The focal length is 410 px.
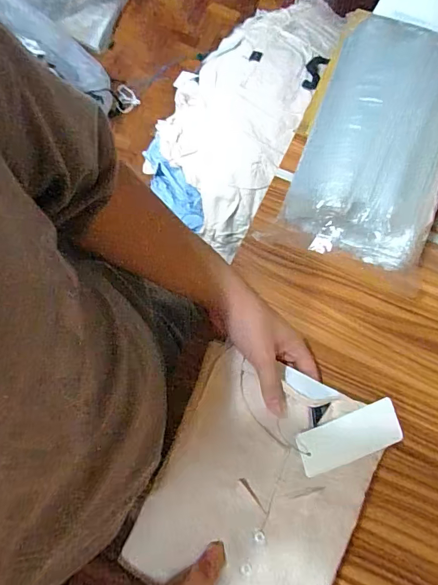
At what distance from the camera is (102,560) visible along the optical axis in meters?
0.481

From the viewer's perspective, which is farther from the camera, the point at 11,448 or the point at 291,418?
the point at 291,418

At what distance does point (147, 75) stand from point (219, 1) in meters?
0.442

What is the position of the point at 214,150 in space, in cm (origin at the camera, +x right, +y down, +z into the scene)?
(-0.9, -29.8, 85.7)

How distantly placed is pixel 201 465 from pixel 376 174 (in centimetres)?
36.5

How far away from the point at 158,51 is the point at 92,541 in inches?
63.17

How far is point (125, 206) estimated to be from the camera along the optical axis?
0.386 metres

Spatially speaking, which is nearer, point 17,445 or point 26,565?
point 17,445

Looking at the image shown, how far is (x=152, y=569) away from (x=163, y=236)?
33.3cm

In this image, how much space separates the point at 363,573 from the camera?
1.487ft

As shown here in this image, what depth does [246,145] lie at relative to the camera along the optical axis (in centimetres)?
84.2

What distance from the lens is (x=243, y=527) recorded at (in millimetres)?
435

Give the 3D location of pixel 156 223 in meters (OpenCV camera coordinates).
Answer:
(-0.058, -0.066, 0.396)

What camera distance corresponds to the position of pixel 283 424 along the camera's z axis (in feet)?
1.475

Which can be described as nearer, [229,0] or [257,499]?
[257,499]

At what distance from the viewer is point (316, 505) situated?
43.6 cm

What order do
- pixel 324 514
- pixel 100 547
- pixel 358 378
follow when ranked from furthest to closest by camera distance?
pixel 358 378 → pixel 324 514 → pixel 100 547

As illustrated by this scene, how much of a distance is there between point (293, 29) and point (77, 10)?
100.4 cm

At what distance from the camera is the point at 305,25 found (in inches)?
35.24

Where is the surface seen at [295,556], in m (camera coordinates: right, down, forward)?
(0.079, 0.266, 0.431)

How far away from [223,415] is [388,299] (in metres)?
0.242

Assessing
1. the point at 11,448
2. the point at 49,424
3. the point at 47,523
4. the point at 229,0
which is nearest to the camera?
the point at 11,448

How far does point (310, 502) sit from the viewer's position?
437 mm
